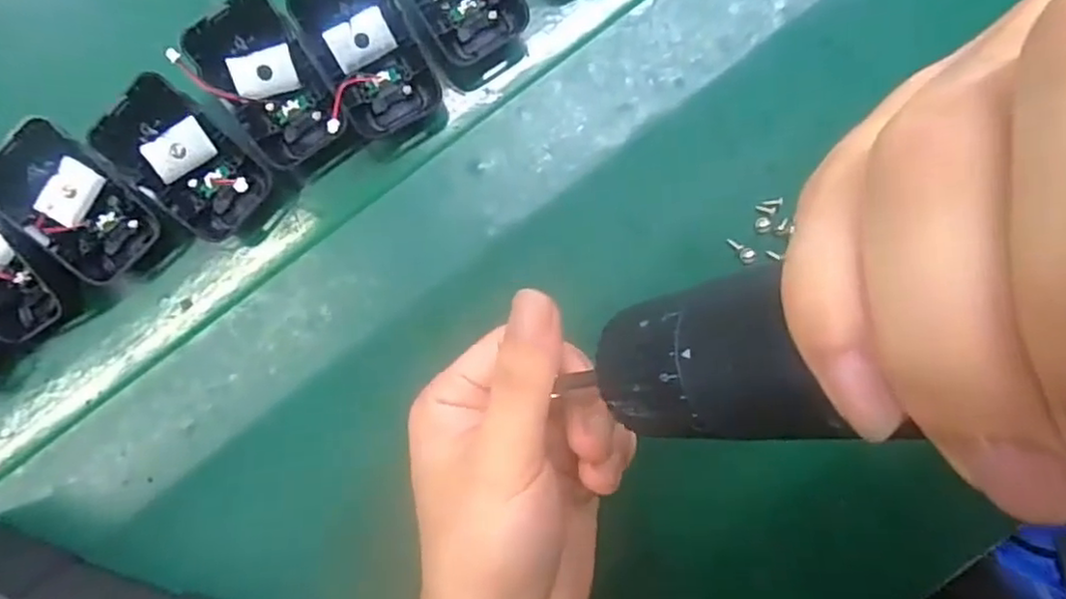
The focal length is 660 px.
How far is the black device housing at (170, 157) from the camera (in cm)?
29.2
